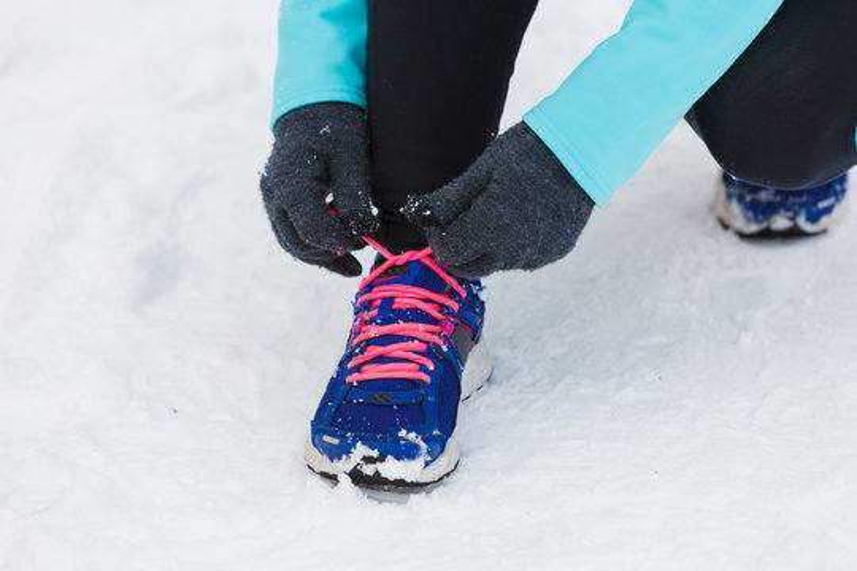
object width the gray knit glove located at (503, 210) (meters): 0.102
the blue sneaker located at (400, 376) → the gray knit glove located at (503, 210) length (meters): 0.147
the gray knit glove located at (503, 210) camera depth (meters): 0.840
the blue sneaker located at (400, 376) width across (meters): 0.090
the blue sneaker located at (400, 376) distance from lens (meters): 0.910
